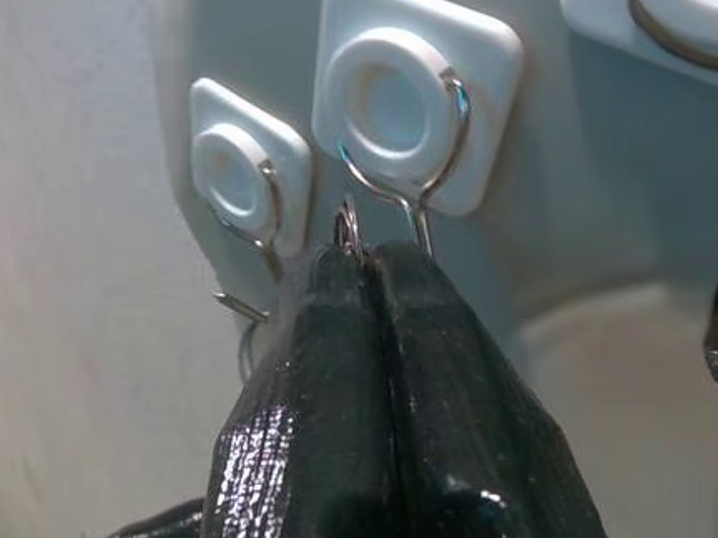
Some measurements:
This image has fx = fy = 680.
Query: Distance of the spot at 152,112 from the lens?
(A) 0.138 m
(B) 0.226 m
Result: B
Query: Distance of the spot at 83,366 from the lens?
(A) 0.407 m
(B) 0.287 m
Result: A
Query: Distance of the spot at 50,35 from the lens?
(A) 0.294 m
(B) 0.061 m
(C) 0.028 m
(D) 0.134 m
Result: A
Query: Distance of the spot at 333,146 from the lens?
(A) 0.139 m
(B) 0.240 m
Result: A
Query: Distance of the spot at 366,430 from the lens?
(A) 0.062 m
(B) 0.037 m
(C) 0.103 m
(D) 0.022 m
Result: A
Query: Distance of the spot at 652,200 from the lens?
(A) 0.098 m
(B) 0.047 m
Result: A
